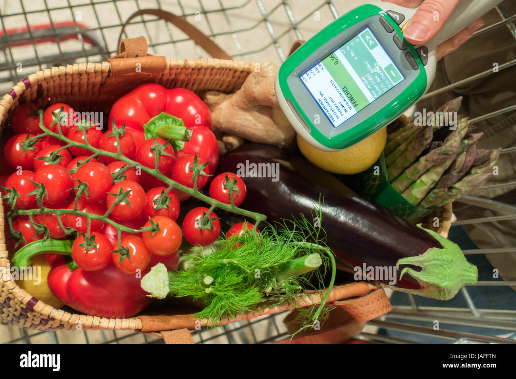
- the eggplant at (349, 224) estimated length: 9.5in
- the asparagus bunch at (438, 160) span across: 3.3in
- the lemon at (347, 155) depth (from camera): 19.5in
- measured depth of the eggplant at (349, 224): 19.7in
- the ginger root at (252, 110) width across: 2.9in
